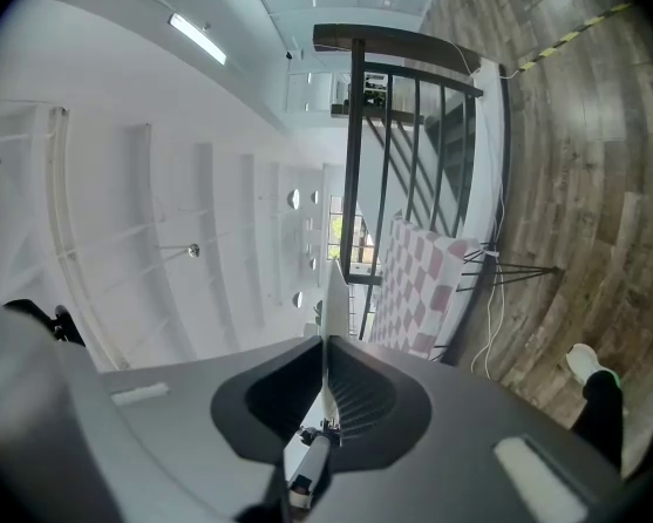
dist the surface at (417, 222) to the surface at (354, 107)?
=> 205 cm
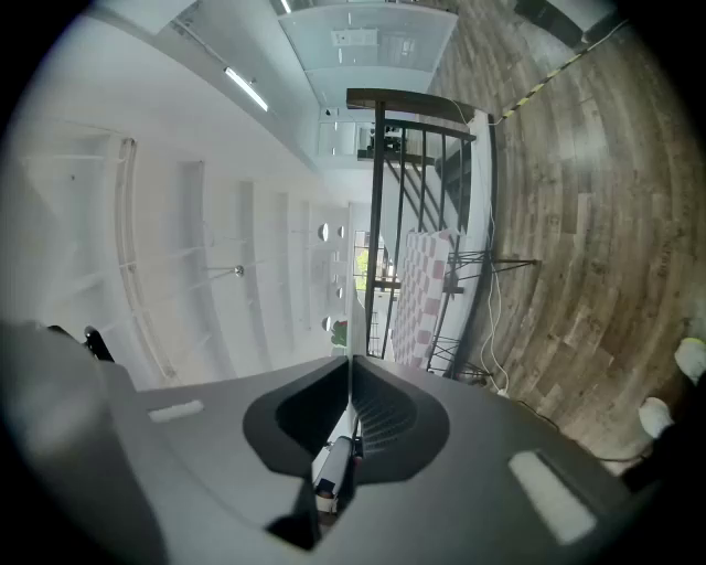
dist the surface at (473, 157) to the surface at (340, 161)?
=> 324 cm
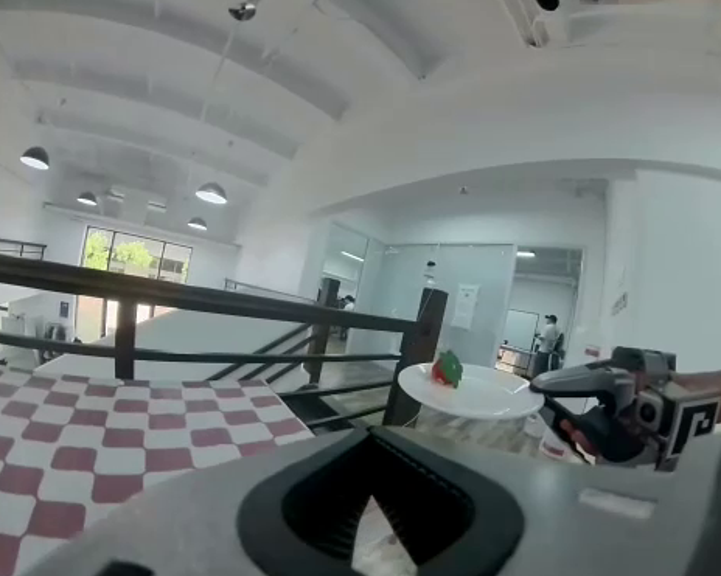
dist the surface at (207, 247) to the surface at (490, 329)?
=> 711 cm
